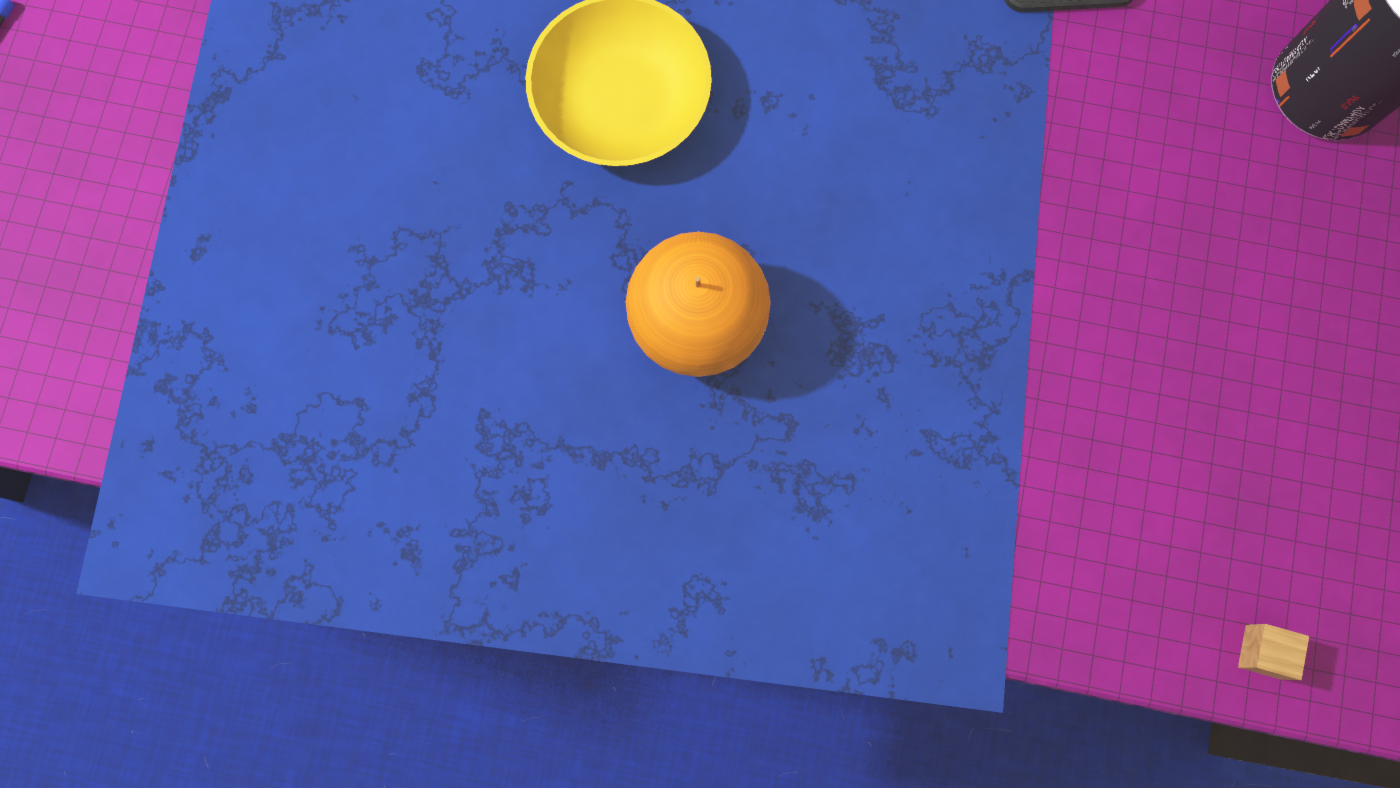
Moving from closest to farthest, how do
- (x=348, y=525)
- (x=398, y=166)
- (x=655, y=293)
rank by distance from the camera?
(x=655, y=293) < (x=348, y=525) < (x=398, y=166)

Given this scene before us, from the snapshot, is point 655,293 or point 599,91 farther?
point 599,91

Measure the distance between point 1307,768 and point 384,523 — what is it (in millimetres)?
892

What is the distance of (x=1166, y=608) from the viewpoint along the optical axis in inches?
25.29

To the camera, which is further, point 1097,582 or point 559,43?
point 559,43

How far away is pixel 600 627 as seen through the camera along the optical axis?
0.64m

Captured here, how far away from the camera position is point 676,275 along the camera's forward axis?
0.61 metres

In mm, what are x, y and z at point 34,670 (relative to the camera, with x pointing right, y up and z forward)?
(-727, -302, 1356)

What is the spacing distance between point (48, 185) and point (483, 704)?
80.7cm

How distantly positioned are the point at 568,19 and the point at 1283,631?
19.43 inches

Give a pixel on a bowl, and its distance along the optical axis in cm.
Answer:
(618, 80), 70.0 cm

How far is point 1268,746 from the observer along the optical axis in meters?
1.20

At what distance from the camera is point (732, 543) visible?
64.9cm

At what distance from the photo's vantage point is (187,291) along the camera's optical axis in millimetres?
679

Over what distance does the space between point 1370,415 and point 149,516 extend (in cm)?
65.0

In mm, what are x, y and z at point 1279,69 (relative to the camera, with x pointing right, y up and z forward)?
(322, 180, 690)

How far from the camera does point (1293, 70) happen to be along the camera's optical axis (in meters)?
0.67

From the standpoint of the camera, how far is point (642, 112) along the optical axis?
0.70 m
